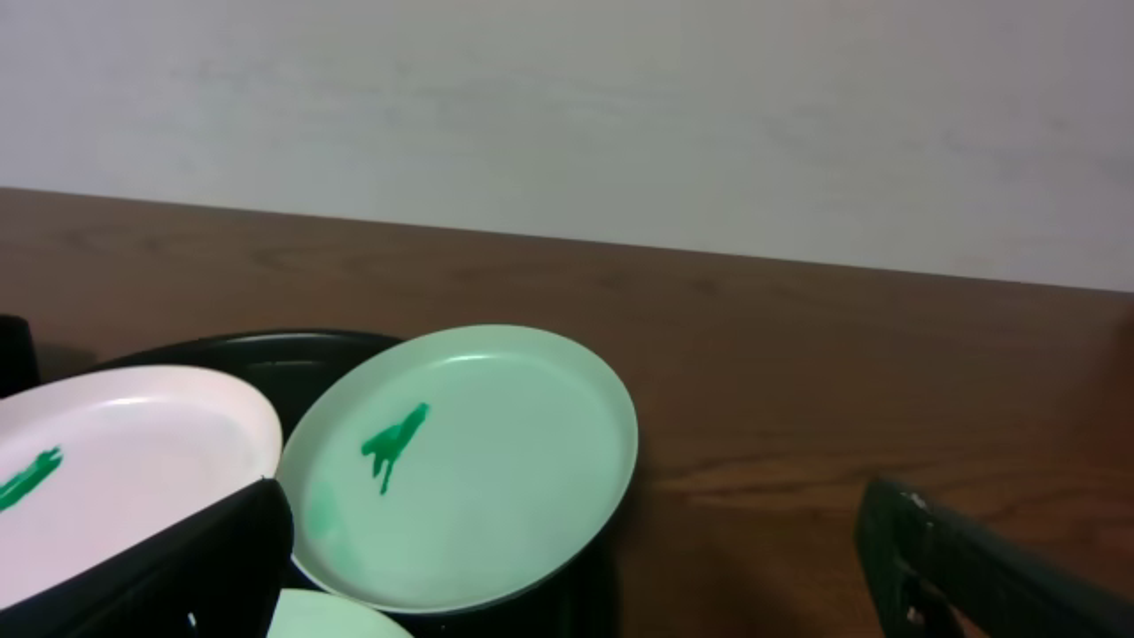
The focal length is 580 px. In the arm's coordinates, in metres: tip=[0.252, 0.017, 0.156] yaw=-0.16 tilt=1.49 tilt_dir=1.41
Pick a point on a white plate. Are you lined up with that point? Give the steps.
White plate: pixel (514, 468)
Going straight down, the gripper lands: below the picture
Error right in the picture ≈ -0.021 m
Error up in the picture ≈ 0.160 m
Picture right, in the arm's axes = (cos(yaw), sin(yaw)) = (cos(-0.16), sin(-0.16)) = (0.987, -0.159)
Picture up, in the arm's axes = (-sin(yaw), cos(yaw)) = (0.159, 0.987)
Move = error right · picture right + error up · picture up = -0.021 · (0.987, -0.159) + 0.160 · (0.159, 0.987) = (0.005, 0.161) m
Goal = tip + move = (0.252, 0.017) + (0.005, 0.161) = (0.257, 0.178) m
Distance to move = √(0.005² + 0.161²) = 0.161 m
Lined up (within 0.02 m)? 0.161 ≥ 0.02, so no
